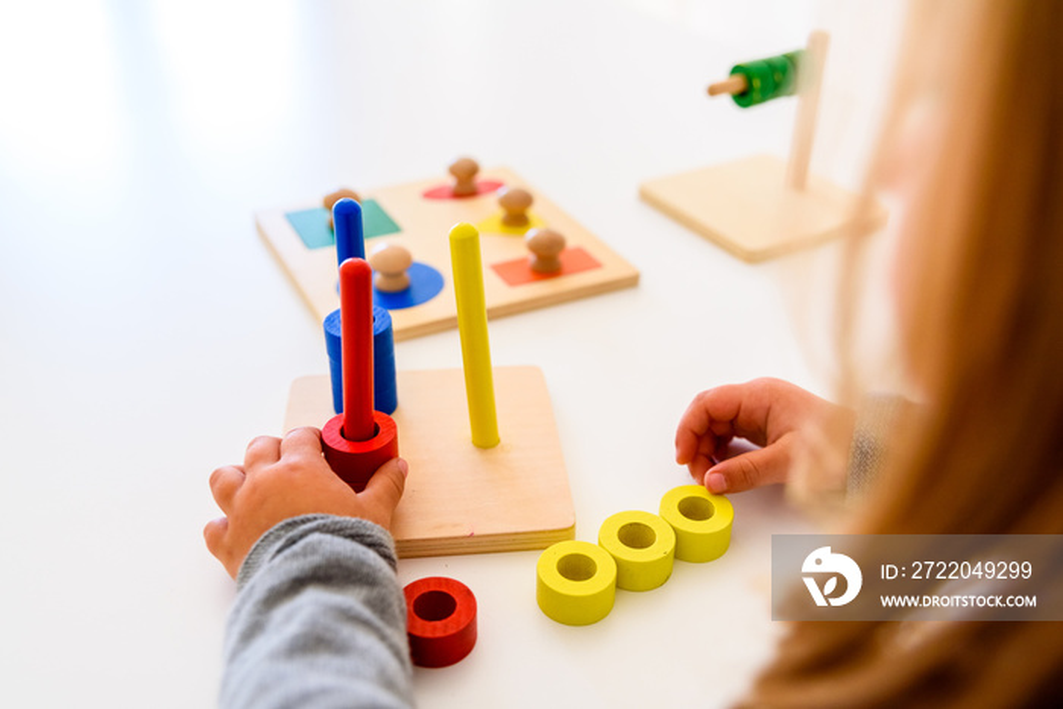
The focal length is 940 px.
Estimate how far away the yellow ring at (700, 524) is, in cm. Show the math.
Edge pixels: (696, 485), (696, 563)
True span ≈ 5.1 cm
Apparent span = 563 - 485 = 78 px
Distance = focal length × true span / apparent span = 940 × 5.1 / 78 = 61.5 cm
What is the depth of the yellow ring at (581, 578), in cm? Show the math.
Edge pixels: (575, 540), (575, 626)
True span ≈ 5.1 cm
Apparent span = 626 - 540 = 86 px
Distance = focal length × true span / apparent span = 940 × 5.1 / 86 = 55.7 cm
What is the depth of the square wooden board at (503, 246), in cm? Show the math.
Edge pixels: (255, 219), (637, 282)
True span ≈ 39.7 cm
Apparent span = √((637 - 255)² + (282 - 219)²) = 387 px
Distance = focal length × true span / apparent span = 940 × 39.7 / 387 = 96.4 cm
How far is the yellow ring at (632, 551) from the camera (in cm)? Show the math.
Edge pixels: (636, 510), (636, 591)
True span ≈ 5.1 cm
Apparent span = 591 - 510 = 81 px
Distance = focal length × true span / apparent span = 940 × 5.1 / 81 = 59.2 cm
